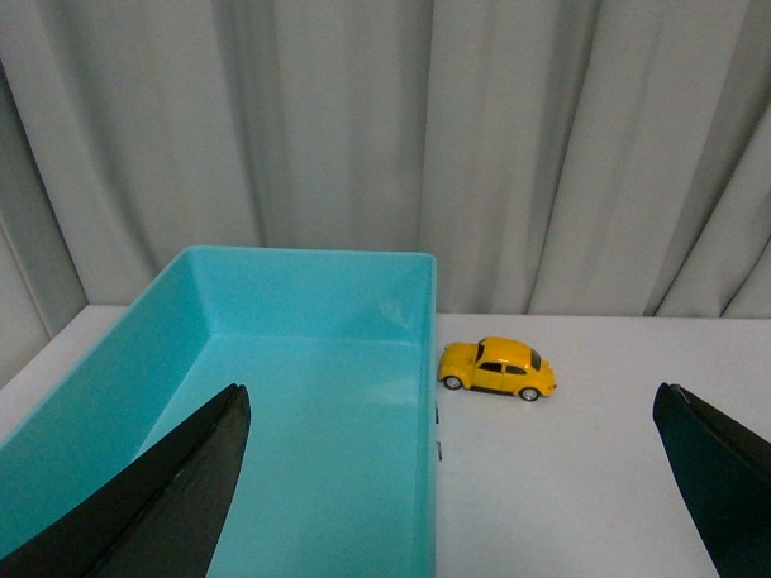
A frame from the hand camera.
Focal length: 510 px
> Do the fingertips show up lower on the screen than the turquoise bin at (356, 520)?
No.
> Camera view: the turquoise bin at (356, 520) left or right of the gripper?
Left.
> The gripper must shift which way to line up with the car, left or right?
Right.
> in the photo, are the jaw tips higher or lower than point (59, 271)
Lower.
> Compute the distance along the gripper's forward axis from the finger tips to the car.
27.0 cm.
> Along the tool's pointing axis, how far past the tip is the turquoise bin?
14.4 cm.
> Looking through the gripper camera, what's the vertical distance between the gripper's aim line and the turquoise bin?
Down: 25.2 cm.
